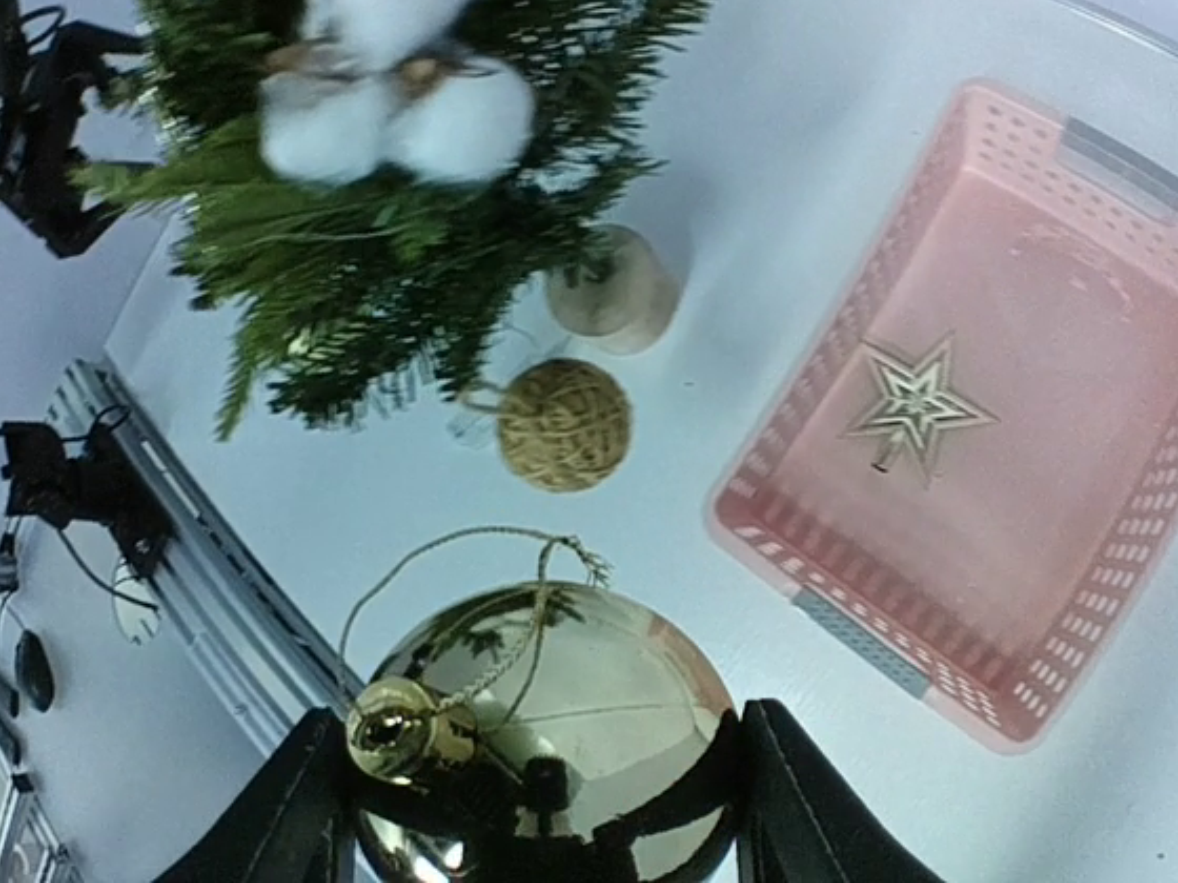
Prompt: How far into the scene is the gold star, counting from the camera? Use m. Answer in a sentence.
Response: It's roughly 0.384 m from the lens.

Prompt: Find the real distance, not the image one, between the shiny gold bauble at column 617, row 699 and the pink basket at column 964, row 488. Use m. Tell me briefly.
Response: Roughly 0.367 m in a straight line.

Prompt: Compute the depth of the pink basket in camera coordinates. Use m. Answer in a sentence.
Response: I'd estimate 0.364 m.

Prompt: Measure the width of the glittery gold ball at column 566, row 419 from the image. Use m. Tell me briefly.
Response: About 0.054 m, judging by the image.

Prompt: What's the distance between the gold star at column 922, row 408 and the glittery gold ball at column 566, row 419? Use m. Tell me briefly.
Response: approx 0.238 m

